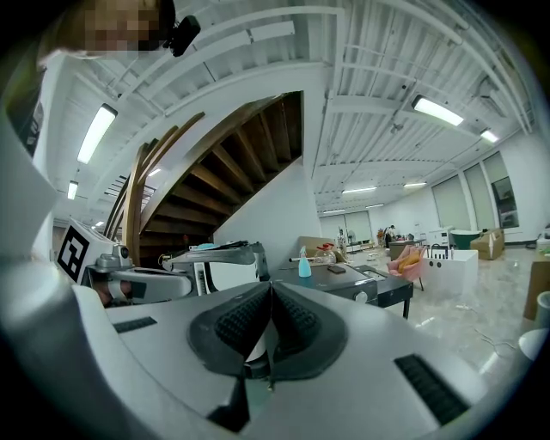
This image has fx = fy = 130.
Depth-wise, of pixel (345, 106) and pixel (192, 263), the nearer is pixel (192, 263).
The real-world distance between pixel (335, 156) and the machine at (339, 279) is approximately 10 feet.
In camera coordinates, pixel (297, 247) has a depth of 7 feet.
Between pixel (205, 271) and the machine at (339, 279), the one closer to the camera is the machine at (339, 279).
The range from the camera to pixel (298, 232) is 7 feet.
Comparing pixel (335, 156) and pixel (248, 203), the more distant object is pixel (335, 156).
